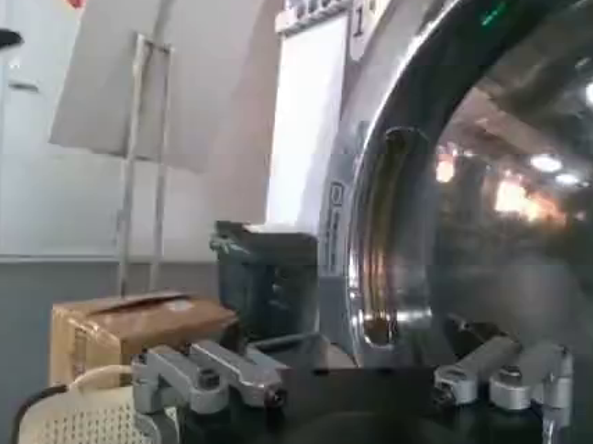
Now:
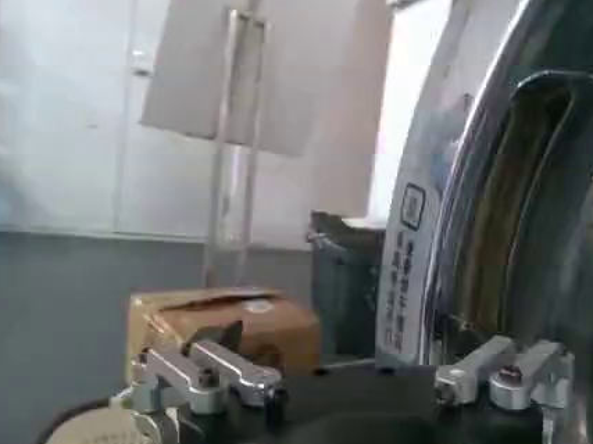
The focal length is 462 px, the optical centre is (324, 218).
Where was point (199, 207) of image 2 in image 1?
[90, 224]
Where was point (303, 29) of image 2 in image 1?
[204, 55]
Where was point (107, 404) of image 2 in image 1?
[63, 390]
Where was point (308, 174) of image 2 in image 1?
[204, 186]
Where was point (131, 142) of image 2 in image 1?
[5, 158]
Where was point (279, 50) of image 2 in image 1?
[183, 74]
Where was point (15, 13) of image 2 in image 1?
out of view
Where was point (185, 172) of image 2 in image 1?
[73, 189]
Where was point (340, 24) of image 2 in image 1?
[238, 51]
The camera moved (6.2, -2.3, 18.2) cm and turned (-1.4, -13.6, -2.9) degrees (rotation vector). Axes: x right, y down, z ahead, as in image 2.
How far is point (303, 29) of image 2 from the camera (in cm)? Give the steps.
In image 1: (204, 55)
Lens distortion: small
Corrected for the turn = (204, 55) rotated by (1.4, 13.6, 2.9) degrees = (324, 44)
Shift in x = 324 - 303 = 21 px
Pixels from centre = 324 - 324 = 0 px
Depth = (focal length · move right - pixels from centre · move ahead) / shift = (462 · 6.2 - 0 · 18.2) / 21 = (2864.4 - 0) / 21 = 2864.4 / 21 = 136.4 cm
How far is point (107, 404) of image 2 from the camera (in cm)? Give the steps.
In image 1: (63, 390)
Lens distortion: small
Corrected for the turn = (63, 390) rotated by (1.4, 13.6, 2.9) degrees = (187, 352)
Shift in x = 187 - 107 = 80 px
Pixels from centre = 187 - 324 = -137 px
Depth = (focal length · move right - pixels from centre · move ahead) / shift = (462 · 6.2 - (-137) · 18.2) / 80 = (2864.4 - (-2493.4)) / 80 = 5357.8 / 80 = 67.0 cm
